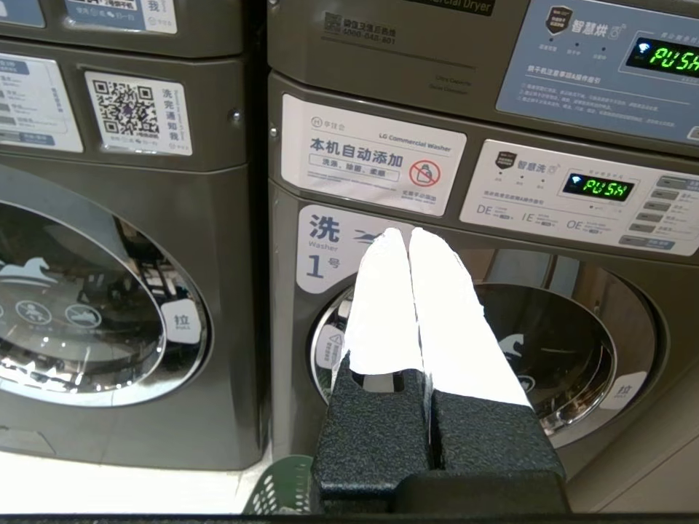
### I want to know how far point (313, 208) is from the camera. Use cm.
56.1 centimeters

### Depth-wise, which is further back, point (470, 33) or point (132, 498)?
Point (132, 498)

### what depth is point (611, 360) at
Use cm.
71.6 centimeters

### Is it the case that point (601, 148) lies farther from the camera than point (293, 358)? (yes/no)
No

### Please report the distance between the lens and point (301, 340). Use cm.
74.8 centimeters

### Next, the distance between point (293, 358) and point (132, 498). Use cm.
63.7 centimeters

